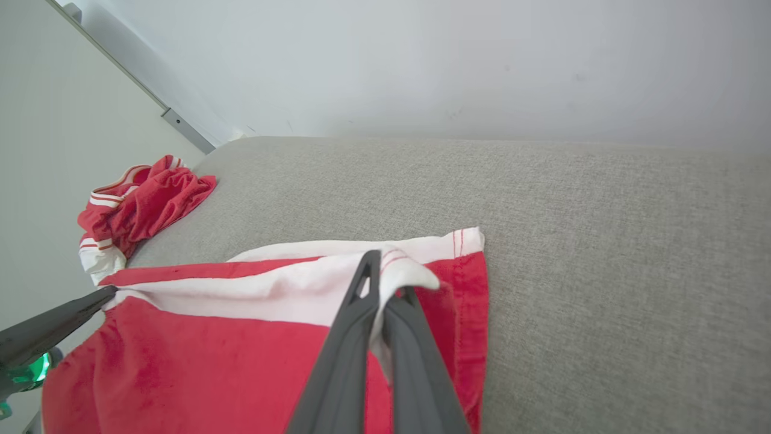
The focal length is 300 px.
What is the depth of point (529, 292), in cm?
15.3
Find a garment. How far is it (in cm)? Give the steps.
Location: (159, 190)
Endpoints: (79, 254), (184, 165)
Apparent size = √((184 - 79)² + (254 - 165)²) = 138 px
Real size ≈ 17.8 cm
Distance = focal length · real size / apparent size = 300 · 17.8 / 138 = 38.7 cm
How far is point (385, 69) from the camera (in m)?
0.512
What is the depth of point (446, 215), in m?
0.209
